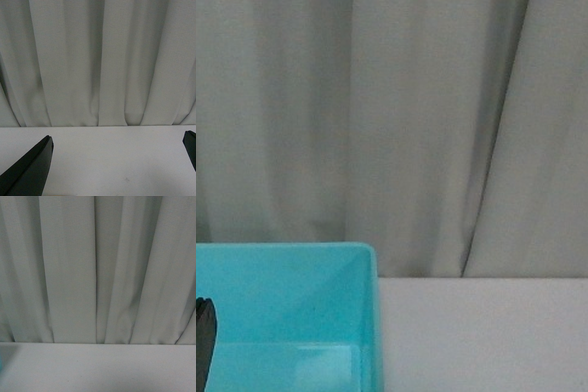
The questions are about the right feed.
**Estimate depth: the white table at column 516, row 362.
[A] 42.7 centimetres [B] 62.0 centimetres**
A

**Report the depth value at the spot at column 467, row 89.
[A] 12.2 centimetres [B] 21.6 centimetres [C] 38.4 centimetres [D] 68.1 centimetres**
C

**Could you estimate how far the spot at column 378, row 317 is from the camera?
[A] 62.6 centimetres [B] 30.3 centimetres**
B

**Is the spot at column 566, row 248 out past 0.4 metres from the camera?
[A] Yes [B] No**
A

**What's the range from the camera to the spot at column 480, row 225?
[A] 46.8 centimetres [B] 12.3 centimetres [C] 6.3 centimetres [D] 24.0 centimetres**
A

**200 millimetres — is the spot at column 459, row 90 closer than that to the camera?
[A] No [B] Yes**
A

